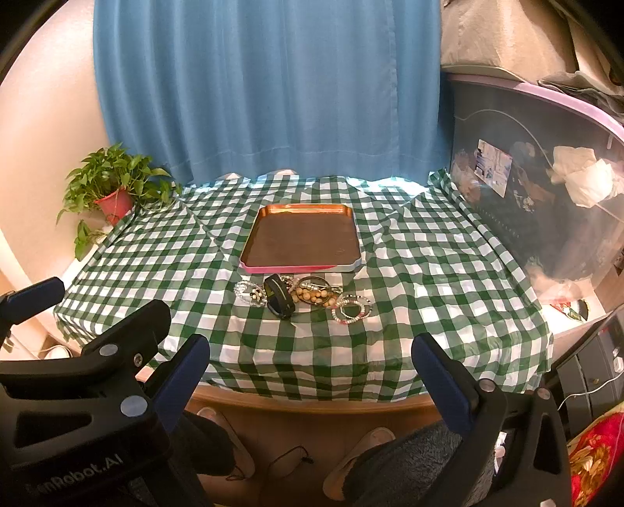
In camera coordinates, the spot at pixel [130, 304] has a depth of 419 millimeters.
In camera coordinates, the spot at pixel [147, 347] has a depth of 68 millimeters.
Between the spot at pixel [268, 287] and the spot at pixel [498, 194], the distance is 577 millimeters.
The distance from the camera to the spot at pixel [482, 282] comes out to 419 millimeters.
